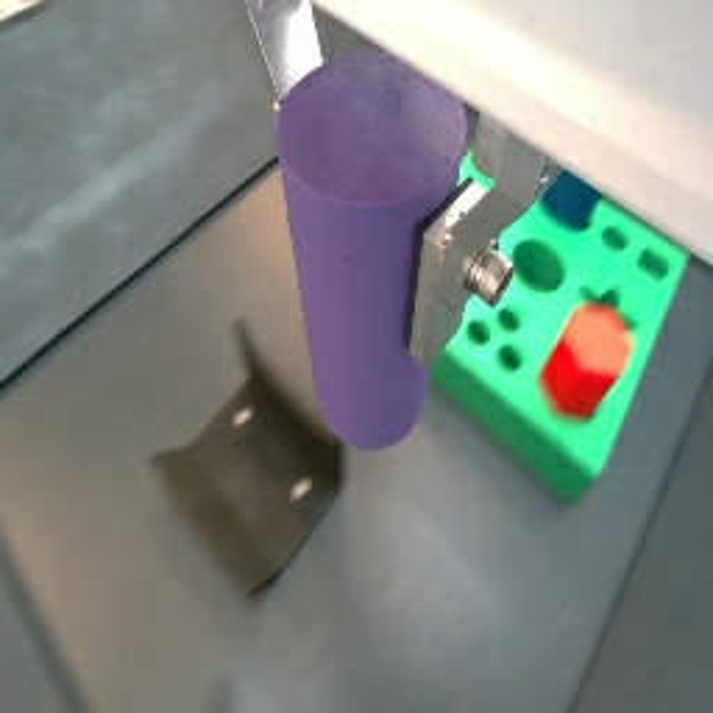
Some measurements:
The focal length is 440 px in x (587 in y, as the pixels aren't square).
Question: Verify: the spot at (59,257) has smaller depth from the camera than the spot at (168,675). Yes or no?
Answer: No.

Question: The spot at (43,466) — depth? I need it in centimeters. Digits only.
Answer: 38.4

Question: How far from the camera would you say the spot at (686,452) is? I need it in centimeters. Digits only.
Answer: 38.4

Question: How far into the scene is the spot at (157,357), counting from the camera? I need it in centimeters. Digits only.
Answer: 43.2

